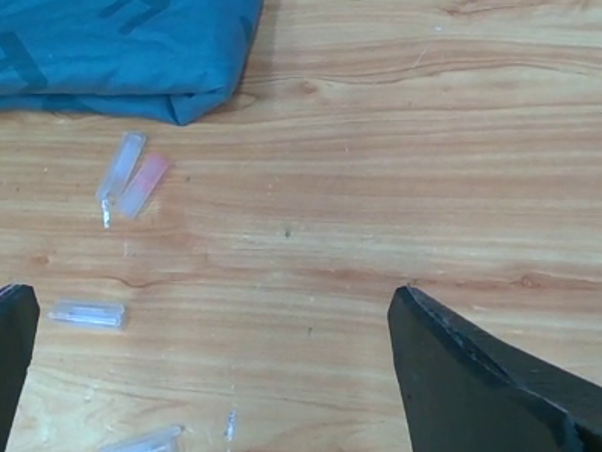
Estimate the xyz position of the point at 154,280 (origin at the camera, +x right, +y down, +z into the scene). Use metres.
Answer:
(-0.081, 0.030, 0.357)

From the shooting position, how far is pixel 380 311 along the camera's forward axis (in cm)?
34.1

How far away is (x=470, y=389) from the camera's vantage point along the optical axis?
0.100m

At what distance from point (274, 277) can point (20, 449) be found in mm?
160

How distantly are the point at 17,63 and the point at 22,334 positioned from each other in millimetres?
263

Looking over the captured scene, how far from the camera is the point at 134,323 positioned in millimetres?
351

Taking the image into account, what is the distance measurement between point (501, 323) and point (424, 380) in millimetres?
223

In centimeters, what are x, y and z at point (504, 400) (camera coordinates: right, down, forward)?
(2.6, 2.3, 8.9)

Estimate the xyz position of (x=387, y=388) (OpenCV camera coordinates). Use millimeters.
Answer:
(41, 79, 329)

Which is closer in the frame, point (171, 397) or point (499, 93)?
point (171, 397)

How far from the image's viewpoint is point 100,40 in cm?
35.2

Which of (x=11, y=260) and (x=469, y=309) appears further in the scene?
(x=11, y=260)

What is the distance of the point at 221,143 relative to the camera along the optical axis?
0.380 meters

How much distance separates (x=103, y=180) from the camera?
14.87 inches

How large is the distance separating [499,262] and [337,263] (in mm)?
81

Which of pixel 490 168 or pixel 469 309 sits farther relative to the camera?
pixel 490 168

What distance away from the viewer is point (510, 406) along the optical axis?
8.7cm

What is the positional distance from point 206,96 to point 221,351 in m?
0.137

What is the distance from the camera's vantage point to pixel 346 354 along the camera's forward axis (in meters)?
0.336

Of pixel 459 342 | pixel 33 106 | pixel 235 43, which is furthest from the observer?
pixel 33 106

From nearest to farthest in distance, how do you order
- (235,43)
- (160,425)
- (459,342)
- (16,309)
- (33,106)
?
1. (459,342)
2. (16,309)
3. (160,425)
4. (235,43)
5. (33,106)

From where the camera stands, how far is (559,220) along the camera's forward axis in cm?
34.8

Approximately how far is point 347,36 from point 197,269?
16.4 centimetres
